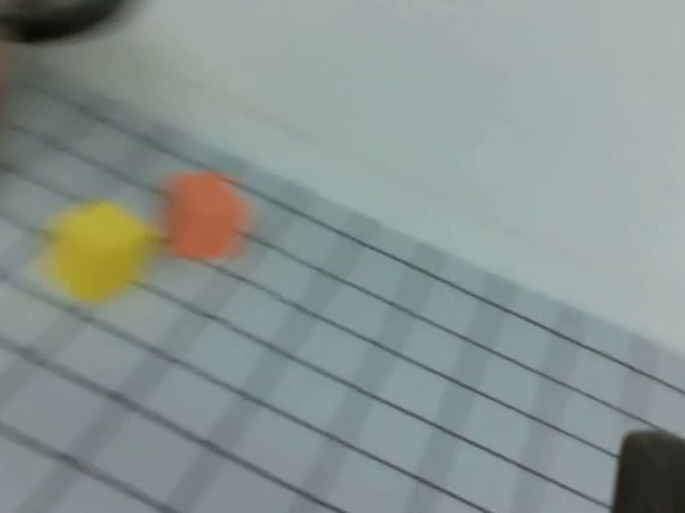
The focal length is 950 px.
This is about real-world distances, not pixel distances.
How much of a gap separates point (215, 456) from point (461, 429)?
0.446 ft

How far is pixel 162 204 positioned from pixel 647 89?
10.89 inches

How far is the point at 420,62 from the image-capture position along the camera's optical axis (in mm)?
554

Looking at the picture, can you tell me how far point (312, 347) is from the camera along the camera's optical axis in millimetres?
505

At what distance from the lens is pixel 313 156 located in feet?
2.000

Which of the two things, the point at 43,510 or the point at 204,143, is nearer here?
the point at 43,510

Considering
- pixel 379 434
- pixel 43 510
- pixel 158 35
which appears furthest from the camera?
pixel 158 35

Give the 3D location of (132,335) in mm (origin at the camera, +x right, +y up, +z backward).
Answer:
(-103, -39, -464)

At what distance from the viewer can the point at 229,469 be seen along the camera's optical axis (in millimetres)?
426

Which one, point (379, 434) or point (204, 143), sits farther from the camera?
point (204, 143)

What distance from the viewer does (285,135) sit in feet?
1.991

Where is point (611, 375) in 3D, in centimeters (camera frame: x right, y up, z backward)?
(15.7, -7.0, -57.3)

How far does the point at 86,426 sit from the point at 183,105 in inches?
10.40

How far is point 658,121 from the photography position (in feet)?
1.744

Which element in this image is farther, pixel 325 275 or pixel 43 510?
pixel 325 275

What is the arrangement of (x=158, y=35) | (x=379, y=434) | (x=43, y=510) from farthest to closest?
(x=158, y=35) → (x=379, y=434) → (x=43, y=510)

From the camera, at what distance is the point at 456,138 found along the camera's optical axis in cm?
57.4

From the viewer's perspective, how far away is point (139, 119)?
0.609 meters

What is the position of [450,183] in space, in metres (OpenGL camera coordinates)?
(0.067, 0.045, -0.592)

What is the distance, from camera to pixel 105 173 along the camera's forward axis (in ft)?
1.830

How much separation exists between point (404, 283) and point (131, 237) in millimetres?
177

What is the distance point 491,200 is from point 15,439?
12.54 inches

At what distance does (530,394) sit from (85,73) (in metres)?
0.347
